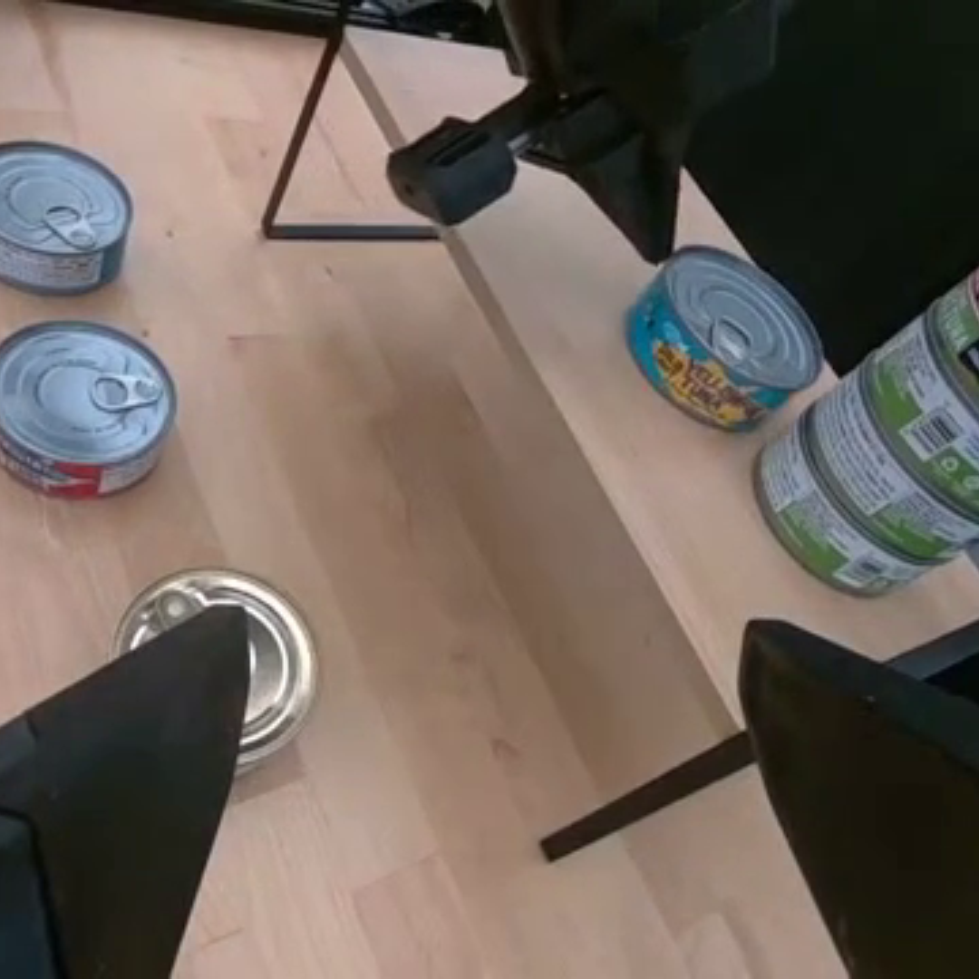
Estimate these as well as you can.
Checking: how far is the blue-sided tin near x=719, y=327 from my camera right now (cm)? 38.0 centimetres
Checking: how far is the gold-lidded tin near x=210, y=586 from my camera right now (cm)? 37.3 centimetres
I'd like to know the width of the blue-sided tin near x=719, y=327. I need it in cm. 7.6 centimetres
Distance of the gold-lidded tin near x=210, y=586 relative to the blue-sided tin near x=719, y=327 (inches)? 9.7 inches
